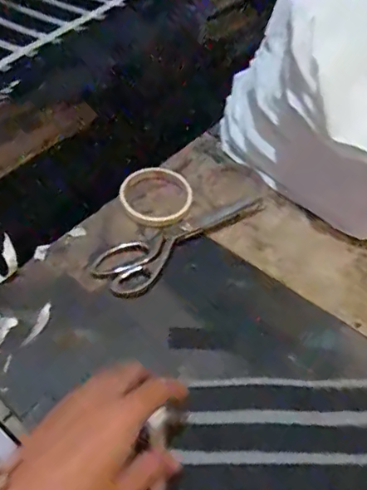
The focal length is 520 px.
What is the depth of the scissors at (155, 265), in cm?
61.8
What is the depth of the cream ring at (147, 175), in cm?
65.1
